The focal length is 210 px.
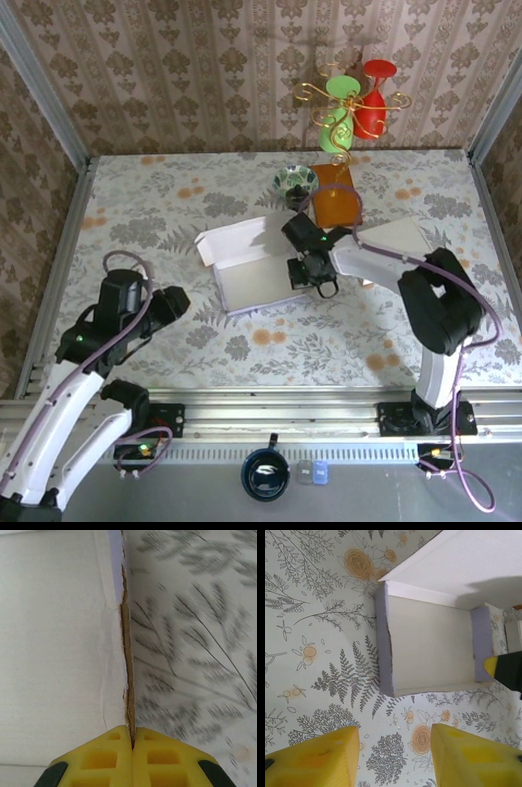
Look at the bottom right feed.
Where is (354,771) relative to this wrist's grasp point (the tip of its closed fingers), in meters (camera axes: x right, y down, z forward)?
(-0.017, 0.012, -0.009)

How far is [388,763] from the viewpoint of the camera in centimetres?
26.1

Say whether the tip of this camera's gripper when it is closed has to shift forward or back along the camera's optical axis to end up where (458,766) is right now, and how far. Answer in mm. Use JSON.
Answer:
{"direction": "back", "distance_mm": 35}

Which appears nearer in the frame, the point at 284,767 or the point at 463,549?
the point at 284,767

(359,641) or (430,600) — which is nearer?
(359,641)

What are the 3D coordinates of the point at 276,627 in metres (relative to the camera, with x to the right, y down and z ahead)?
(-0.116, -0.031, 0.204)

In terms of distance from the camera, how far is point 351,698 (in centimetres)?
24.1

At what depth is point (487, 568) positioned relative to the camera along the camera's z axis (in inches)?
9.11

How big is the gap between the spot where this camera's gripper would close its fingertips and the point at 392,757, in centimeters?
19.4

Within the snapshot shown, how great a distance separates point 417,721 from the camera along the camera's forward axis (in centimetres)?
29.4

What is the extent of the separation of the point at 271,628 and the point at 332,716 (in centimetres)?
10.9

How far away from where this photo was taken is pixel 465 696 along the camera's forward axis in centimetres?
36.2

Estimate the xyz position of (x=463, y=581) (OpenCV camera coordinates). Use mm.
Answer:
(89, -98, 264)

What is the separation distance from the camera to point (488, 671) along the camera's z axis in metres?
0.333

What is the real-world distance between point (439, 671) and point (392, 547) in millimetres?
196

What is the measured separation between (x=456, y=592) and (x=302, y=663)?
231 mm

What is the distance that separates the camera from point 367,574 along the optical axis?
0.271 meters

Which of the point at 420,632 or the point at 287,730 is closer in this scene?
the point at 287,730

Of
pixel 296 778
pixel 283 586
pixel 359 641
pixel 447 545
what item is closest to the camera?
pixel 296 778

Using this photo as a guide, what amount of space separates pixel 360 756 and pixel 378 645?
13.4 cm

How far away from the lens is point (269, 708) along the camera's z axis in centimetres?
19.3

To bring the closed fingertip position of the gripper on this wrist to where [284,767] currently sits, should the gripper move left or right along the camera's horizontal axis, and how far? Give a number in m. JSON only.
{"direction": "left", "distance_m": 0.033}

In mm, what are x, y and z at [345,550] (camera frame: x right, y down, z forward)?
(-60, -134, 256)

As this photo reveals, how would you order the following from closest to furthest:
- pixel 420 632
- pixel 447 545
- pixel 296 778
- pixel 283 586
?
pixel 296 778 < pixel 447 545 < pixel 283 586 < pixel 420 632

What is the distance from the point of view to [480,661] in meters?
0.371

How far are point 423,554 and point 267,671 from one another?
0.186m

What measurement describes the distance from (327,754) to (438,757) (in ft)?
0.139
